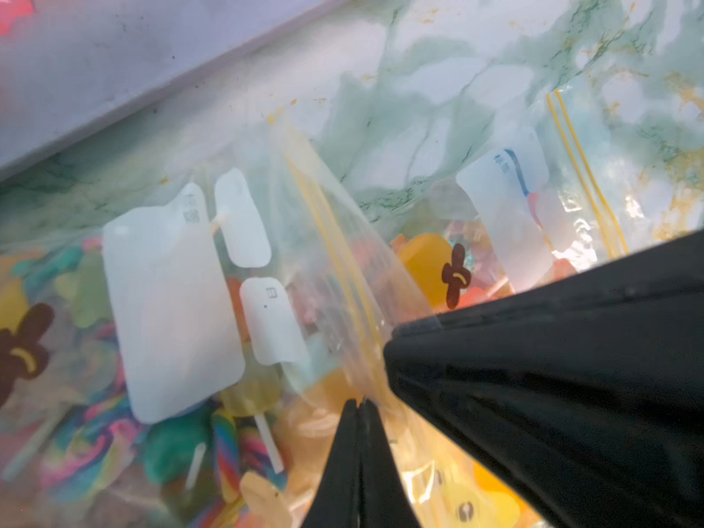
Ignoring sideways offset, the ziploc bag near (537,211) is ahead of the fingertips along the gripper's pointing direction by 66 mm.
The lateral offset of the ziploc bag near (537,211) from the gripper fingertips is 84 mm to the right.
To line up on the ziploc bag near (537,211), the camera view shows the gripper should go up.
